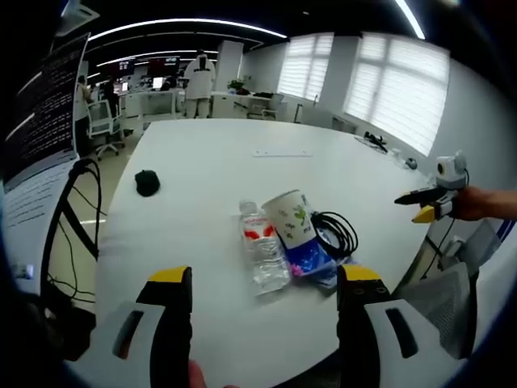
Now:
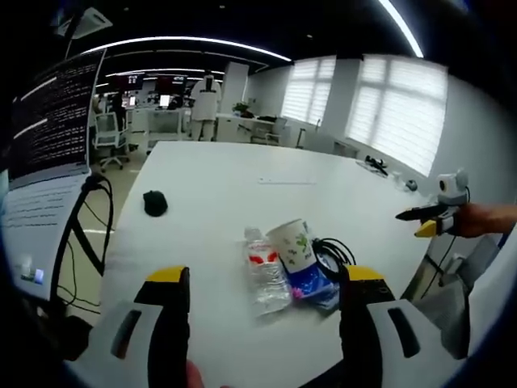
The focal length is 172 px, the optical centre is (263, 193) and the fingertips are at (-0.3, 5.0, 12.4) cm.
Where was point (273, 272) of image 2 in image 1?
[270, 248]
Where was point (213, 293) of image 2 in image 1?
[209, 273]
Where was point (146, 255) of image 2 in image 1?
[139, 236]
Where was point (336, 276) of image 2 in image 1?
[337, 252]
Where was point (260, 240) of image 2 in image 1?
[256, 213]
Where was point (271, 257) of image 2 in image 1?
[268, 231]
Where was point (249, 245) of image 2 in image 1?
[244, 219]
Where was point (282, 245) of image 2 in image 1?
[279, 218]
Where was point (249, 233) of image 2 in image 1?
[244, 206]
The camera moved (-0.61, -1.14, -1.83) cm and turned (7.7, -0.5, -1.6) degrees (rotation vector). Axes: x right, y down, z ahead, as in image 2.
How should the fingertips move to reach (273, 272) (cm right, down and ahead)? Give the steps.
In image 1: (270, 248)
Lens distortion: small
Corrected for the turn = (270, 248) rotated by (-7.7, 0.5, 1.6) degrees = (270, 275)
Shift in x = 270 - 273 = -3 px, too small to triangulate
Depth by eye: about 25.3 cm
Right of the camera: about 1.6 cm
Down from the camera: about 12.7 cm
Offset = (right, down, depth) - fingertips = (1.6, 12.7, 25.3) - (-0.3, 5.0, 12.4) = (1.9, 7.7, 12.9) cm
If I closed now, would that point be between the fingertips? no
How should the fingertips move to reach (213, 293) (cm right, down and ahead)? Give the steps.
In image 1: (209, 273)
Lens distortion: too large to triangulate
Depth by eye: about 23.6 cm
Right of the camera: about -8.2 cm
Down from the camera: about 16.4 cm
Offset = (right, down, depth) - fingertips = (-8.2, 16.4, 23.6) - (-0.3, 5.0, 12.4) = (-7.9, 11.4, 11.2) cm
If I closed now, would that point be between the fingertips? no
